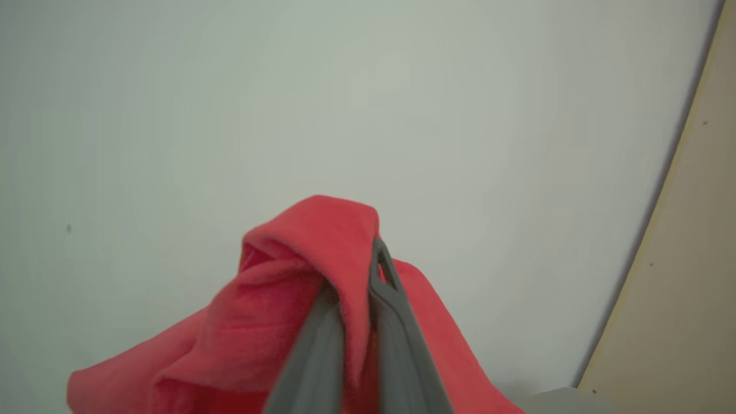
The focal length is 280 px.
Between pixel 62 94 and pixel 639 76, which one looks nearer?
pixel 62 94

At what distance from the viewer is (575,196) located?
25.06 inches

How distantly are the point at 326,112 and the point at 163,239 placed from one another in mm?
261

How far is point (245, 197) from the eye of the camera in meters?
0.36

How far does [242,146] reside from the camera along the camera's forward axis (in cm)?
34.5

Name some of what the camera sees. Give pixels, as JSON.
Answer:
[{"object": "red garment", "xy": [287, 322]}]

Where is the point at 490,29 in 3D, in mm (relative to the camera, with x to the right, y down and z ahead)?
(189, -304, 412)

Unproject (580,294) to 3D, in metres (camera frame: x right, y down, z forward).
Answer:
(0.596, 0.183, 0.755)

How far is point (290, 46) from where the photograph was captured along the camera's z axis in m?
0.33

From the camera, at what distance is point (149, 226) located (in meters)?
0.33

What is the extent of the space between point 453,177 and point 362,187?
0.600 ft

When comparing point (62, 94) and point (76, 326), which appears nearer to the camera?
point (62, 94)

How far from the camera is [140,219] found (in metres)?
0.33

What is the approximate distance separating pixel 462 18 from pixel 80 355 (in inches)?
27.04

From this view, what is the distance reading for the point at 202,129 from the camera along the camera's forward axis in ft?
1.07

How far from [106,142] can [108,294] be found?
18.2cm

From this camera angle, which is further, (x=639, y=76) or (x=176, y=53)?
(x=639, y=76)

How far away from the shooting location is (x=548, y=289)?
27.41 inches
